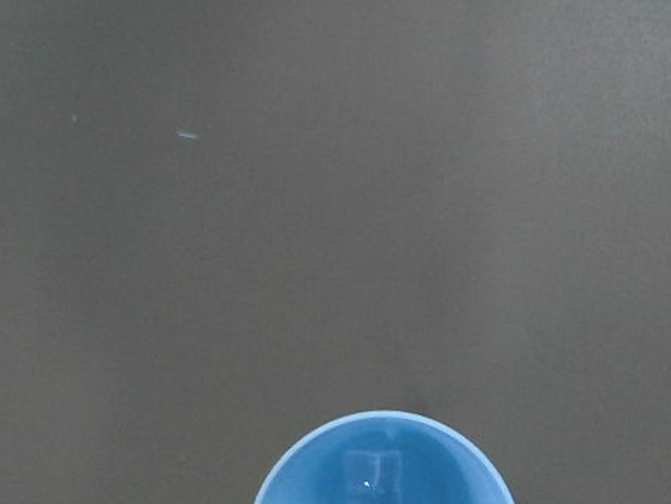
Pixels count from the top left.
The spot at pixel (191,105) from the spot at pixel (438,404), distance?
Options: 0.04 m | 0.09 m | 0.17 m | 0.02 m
0.17 m
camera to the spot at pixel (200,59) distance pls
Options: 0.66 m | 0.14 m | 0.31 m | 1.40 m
0.31 m
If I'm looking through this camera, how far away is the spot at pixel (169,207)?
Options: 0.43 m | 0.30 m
0.30 m
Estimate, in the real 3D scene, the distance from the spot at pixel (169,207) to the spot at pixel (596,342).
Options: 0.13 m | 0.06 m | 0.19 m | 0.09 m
0.19 m
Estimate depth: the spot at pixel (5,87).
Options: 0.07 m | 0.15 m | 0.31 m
0.31 m
